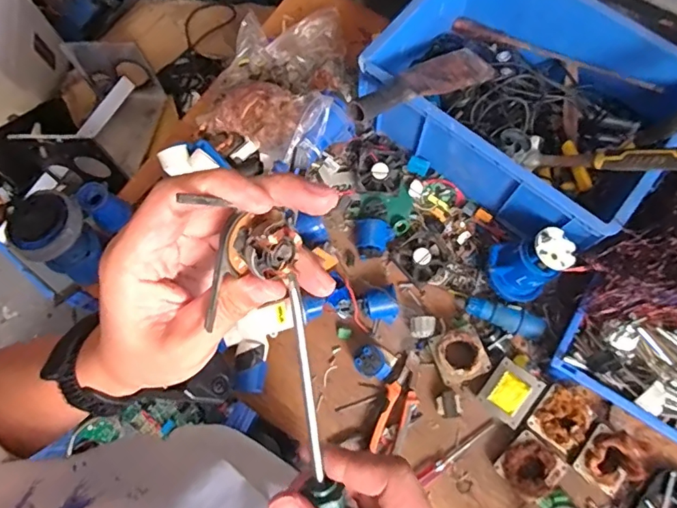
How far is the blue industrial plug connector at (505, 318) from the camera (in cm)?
83.5
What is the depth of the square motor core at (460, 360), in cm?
81.2
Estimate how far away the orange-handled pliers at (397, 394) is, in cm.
80.9
